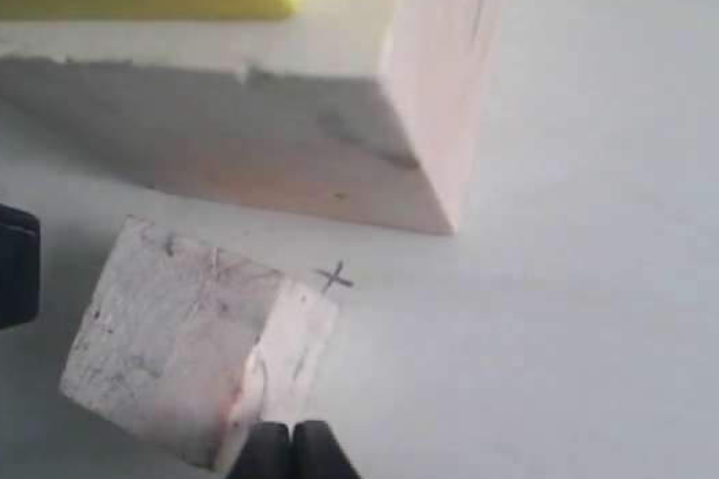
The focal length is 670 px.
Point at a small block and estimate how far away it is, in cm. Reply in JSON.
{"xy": [198, 345], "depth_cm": 12.6}
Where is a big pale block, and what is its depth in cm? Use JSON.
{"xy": [337, 111], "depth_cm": 9.2}
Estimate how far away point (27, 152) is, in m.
0.20
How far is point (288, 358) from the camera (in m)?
0.14
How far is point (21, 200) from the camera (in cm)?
20.0
